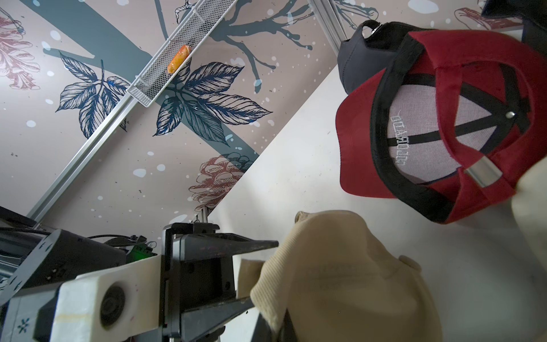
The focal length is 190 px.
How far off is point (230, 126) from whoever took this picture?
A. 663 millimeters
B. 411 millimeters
A
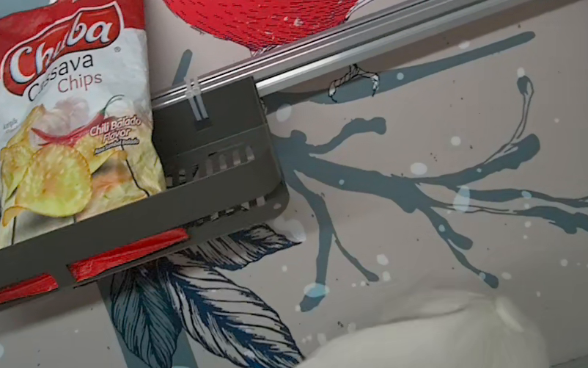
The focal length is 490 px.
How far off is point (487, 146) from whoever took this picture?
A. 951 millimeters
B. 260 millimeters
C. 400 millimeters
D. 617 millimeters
D
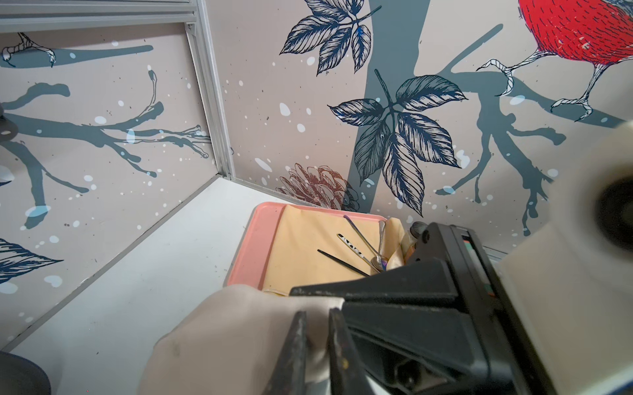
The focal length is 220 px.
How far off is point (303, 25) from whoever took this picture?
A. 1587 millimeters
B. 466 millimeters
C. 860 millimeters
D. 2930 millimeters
B
